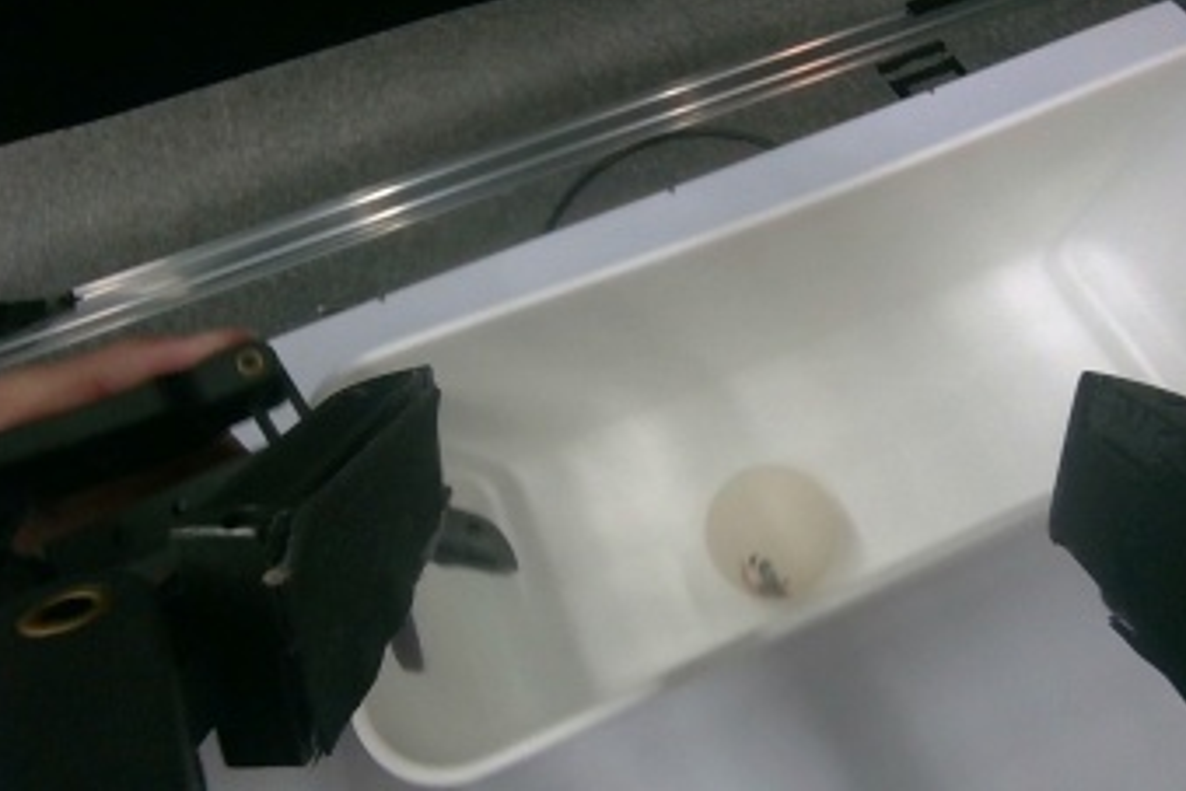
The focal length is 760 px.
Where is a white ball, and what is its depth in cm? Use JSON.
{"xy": [778, 537], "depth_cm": 25.5}
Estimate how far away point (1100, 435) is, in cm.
8.3
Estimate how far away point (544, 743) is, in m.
0.145
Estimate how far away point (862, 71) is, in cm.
126.1
